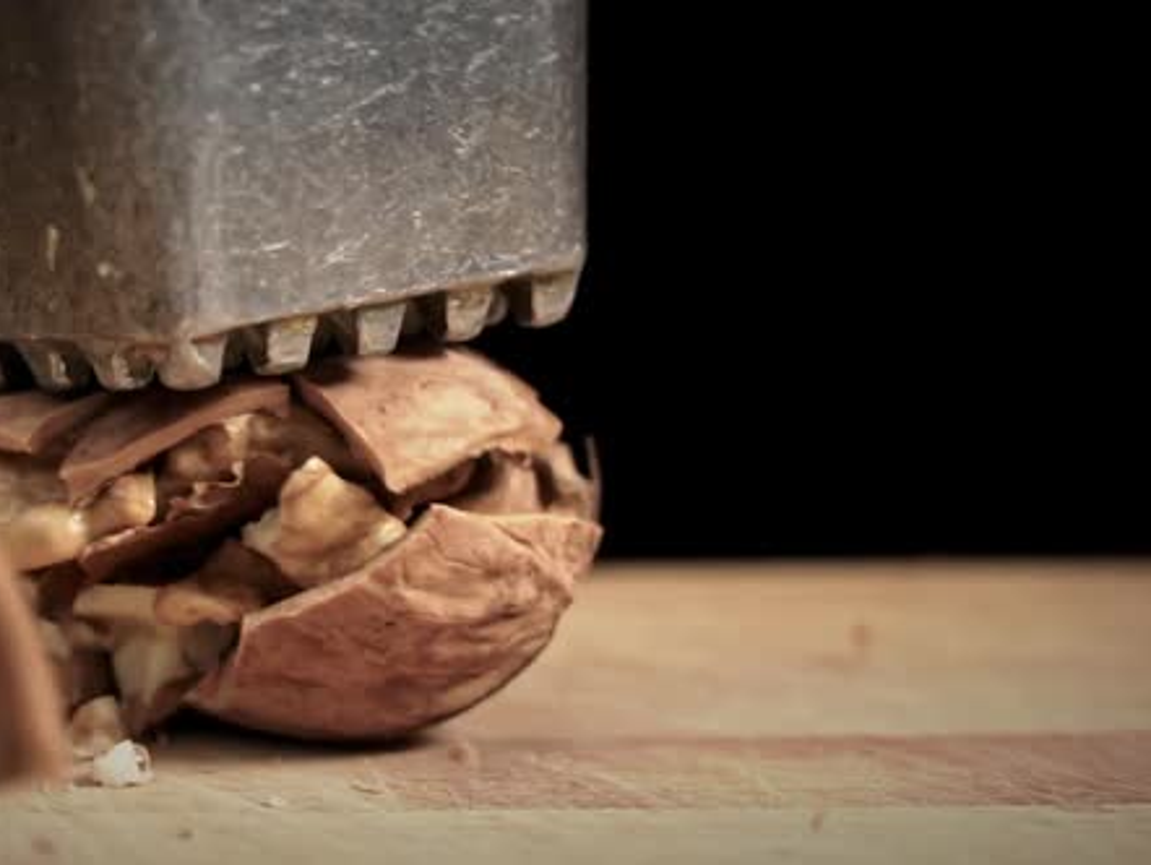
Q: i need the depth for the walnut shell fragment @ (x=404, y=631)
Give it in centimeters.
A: approximately 20.4 cm
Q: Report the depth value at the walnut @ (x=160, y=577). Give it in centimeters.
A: approximately 21.4 cm
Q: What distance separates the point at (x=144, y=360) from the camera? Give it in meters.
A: approximately 0.204 m
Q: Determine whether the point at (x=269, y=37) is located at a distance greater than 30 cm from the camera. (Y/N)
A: N
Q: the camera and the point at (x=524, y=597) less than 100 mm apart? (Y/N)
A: N
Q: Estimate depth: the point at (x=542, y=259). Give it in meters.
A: approximately 0.215 m
